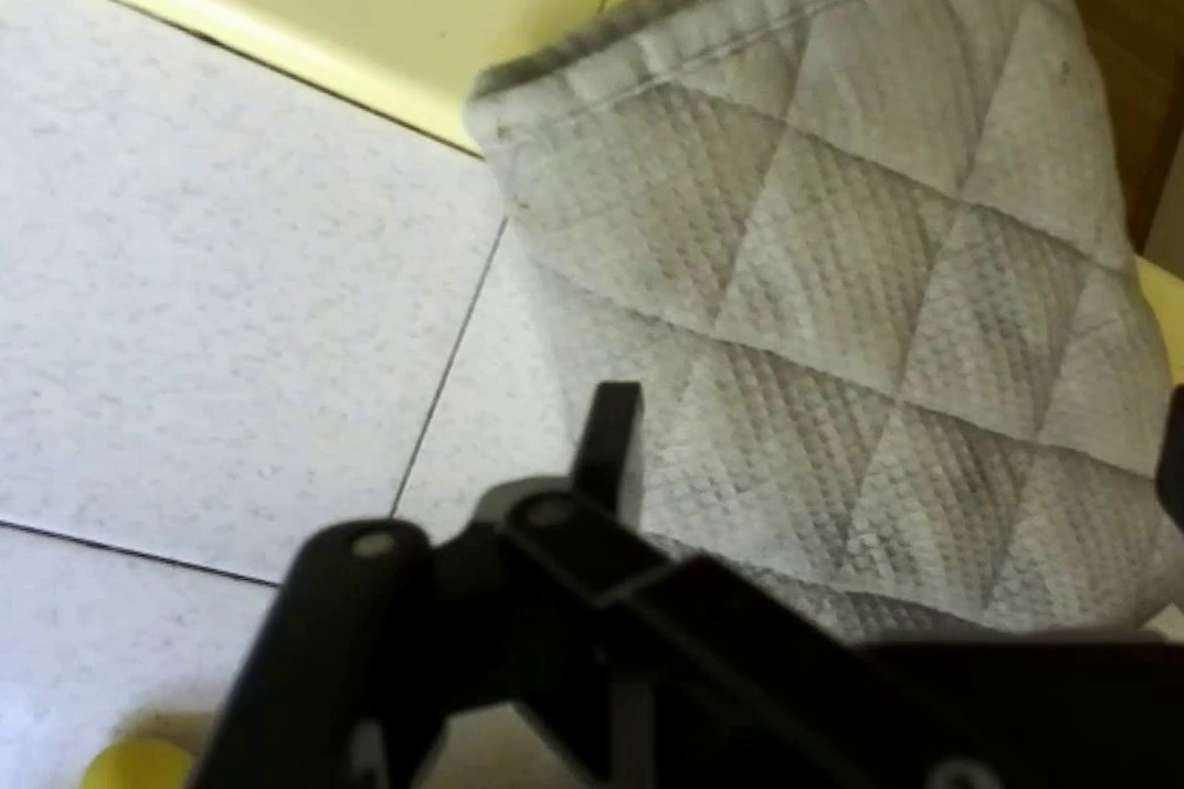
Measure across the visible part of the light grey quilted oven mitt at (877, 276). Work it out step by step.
Real size ≈ 14.7 cm
Edges: (548, 355), (1123, 218)
Size in pixels = √((1123 - 548)² + (355 - 218)²) = 591 px
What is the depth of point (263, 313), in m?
0.212
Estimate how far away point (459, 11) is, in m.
0.216
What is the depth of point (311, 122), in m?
0.212
